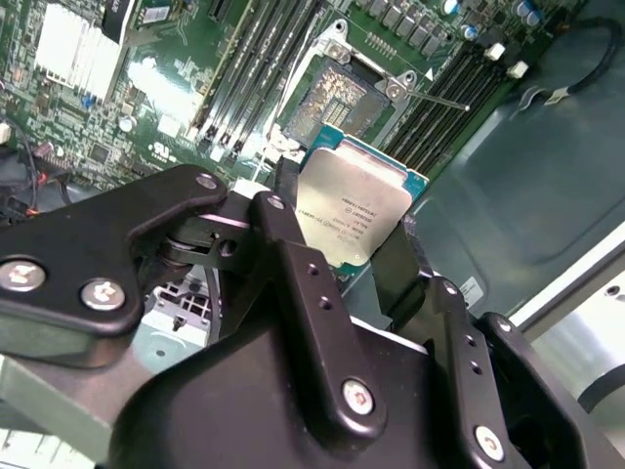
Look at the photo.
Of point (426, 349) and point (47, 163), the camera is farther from point (47, 163).
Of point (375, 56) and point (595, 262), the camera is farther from point (375, 56).
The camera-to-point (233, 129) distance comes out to 269 millimeters.
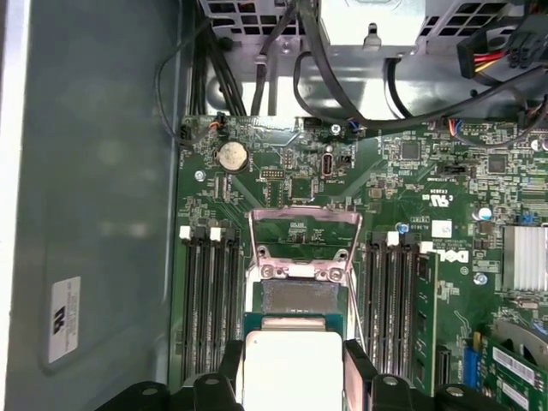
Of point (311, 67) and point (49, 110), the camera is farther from point (311, 67).
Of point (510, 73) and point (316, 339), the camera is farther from point (510, 73).
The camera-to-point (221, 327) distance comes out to 236 millimeters.
